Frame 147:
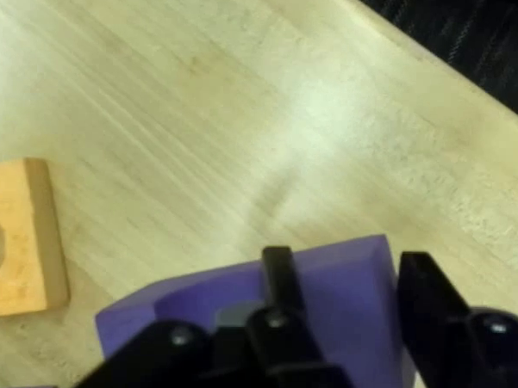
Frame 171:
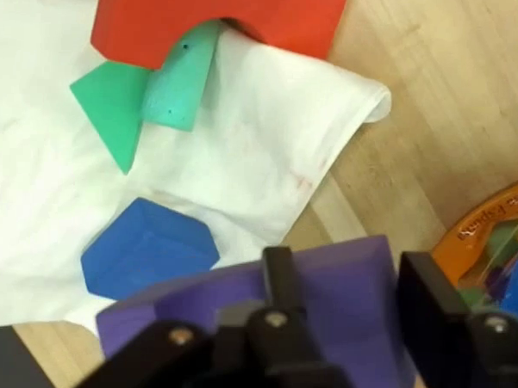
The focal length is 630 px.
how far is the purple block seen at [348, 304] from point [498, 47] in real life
Approximately 13.5 inches.
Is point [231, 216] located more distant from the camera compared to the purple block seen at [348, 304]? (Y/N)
Y.
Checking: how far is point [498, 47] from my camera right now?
Approximately 17.2 inches.
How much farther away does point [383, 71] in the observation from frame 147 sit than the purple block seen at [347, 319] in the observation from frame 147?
Approximately 5.3 inches.
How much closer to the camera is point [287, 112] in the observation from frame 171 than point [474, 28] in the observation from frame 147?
32.7 inches.
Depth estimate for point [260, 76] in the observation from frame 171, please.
Approximately 16.2 inches.
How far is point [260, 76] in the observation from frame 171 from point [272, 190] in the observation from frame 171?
Approximately 3.0 inches.
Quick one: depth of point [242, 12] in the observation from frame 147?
Approximately 11.8 inches.
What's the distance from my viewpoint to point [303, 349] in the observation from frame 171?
Approximately 4.5 inches.
